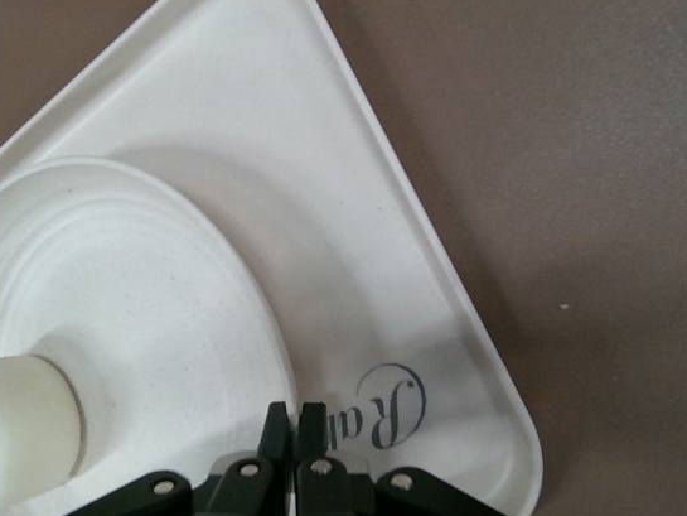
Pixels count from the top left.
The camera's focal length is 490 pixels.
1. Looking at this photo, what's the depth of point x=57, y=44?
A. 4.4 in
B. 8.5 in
B
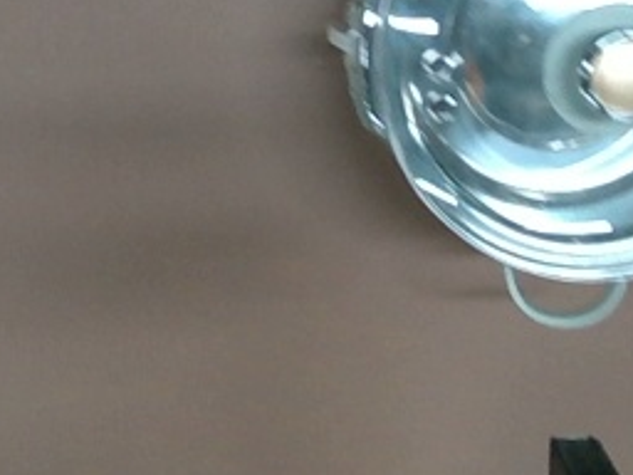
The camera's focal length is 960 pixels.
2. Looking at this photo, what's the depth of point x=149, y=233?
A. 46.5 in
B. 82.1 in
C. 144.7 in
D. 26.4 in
D
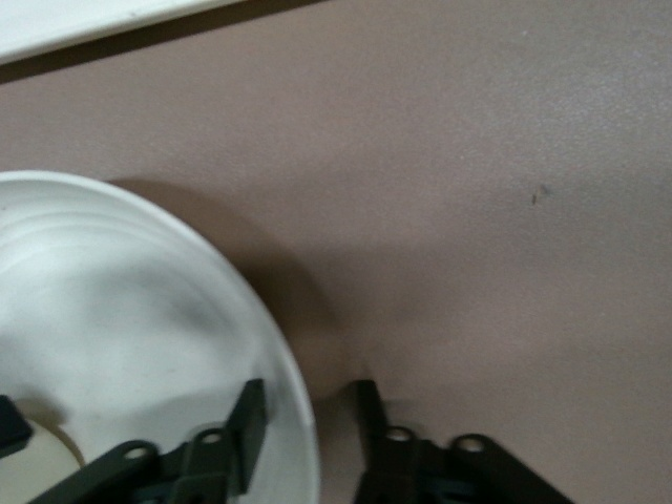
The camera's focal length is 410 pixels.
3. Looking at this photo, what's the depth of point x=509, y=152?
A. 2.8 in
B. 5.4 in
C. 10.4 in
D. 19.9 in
B
